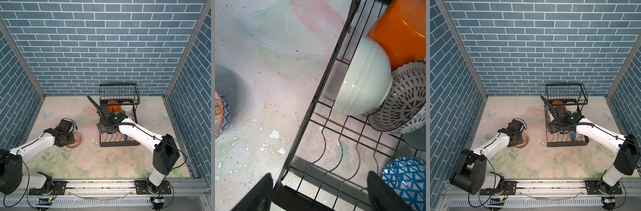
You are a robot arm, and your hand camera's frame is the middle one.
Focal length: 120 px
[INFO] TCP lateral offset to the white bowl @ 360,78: 53 mm to the right
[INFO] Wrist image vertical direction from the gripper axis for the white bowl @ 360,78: up
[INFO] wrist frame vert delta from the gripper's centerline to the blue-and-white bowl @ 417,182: 93 mm down
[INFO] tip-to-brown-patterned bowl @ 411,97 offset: 161 mm to the right, 15 mm up and 130 mm forward
